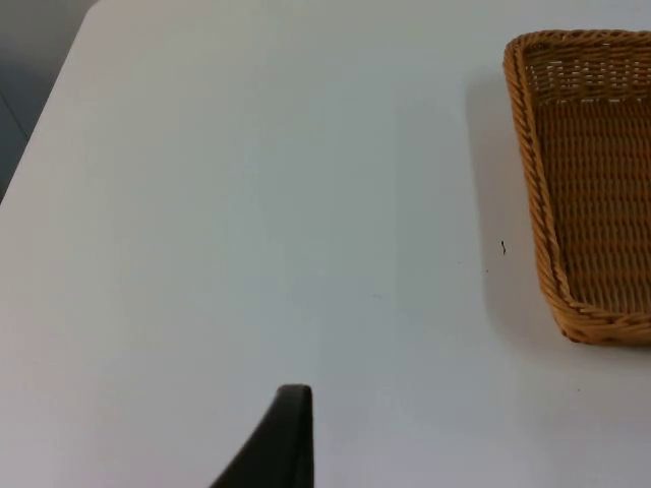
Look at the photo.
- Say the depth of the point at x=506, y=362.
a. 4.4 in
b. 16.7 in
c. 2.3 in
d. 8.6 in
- b
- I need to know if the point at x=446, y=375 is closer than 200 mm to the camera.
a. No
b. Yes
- a
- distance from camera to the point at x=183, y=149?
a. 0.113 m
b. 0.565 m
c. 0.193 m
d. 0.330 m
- b
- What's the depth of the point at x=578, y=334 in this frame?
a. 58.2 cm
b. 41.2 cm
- b
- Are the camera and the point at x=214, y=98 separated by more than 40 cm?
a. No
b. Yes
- b
